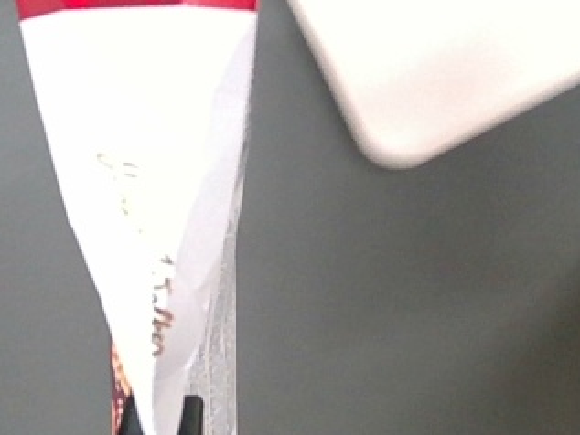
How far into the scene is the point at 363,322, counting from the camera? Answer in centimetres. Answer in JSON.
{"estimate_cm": 53.1}
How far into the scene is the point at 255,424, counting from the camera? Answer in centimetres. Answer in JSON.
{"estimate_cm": 54.2}
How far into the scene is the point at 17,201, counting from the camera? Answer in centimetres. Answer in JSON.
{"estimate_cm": 48.0}
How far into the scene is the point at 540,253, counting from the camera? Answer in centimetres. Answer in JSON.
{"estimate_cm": 53.3}
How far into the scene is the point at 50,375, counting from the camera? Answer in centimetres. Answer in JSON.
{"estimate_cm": 51.5}
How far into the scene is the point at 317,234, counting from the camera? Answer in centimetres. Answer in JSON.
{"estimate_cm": 51.1}
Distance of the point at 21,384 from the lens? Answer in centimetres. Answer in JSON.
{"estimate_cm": 51.4}
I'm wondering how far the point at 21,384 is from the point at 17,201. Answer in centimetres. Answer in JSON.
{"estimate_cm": 14.1}
